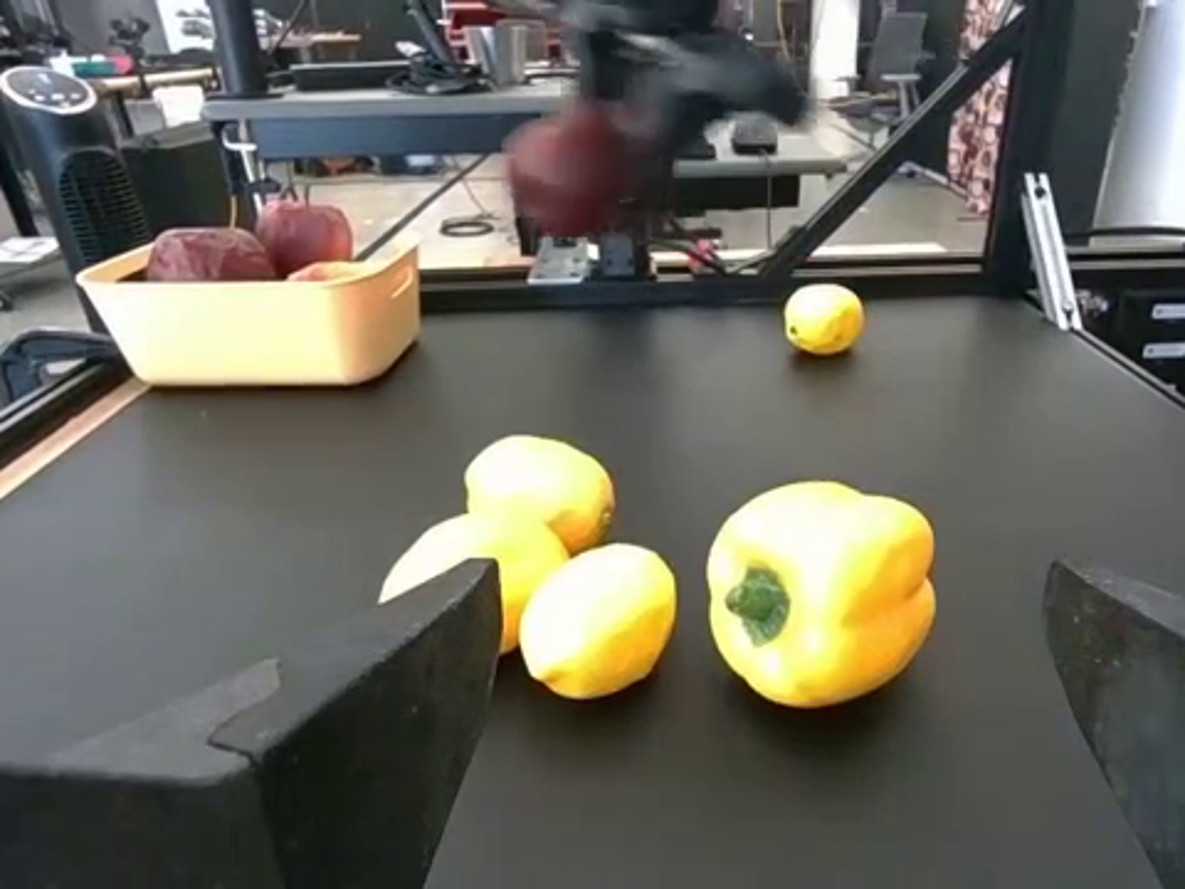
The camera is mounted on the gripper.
Operator: Guess how far the yellow lemon at (603, 606) is from the lens.
Robot: 288 mm
Operator: the yellow lemon at (603, 606) broader than 100 mm
(Y/N)
Robot: N
Operator: Measure the straight-line distance from the yellow lemon at (603, 606) to the yellow basket at (245, 332).
Robot: 393 mm
